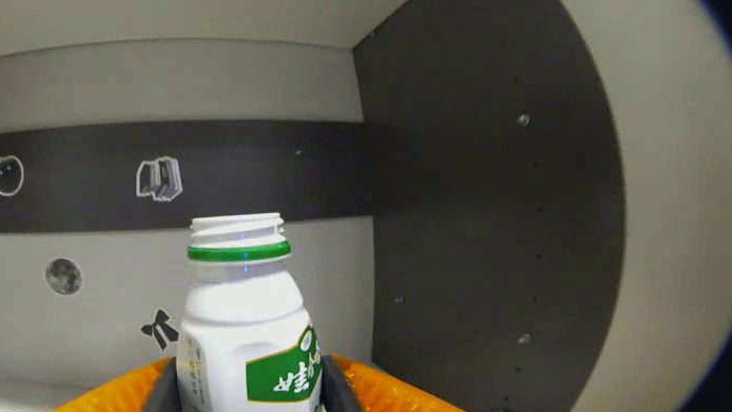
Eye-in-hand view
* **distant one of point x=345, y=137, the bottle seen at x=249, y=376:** point x=345, y=137
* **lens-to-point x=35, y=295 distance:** 190 mm
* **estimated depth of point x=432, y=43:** 286 mm
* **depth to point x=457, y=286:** 288 mm
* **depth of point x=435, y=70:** 291 mm
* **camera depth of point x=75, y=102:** 218 mm
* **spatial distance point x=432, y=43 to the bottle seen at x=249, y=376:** 320 mm
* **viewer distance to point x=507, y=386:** 222 mm
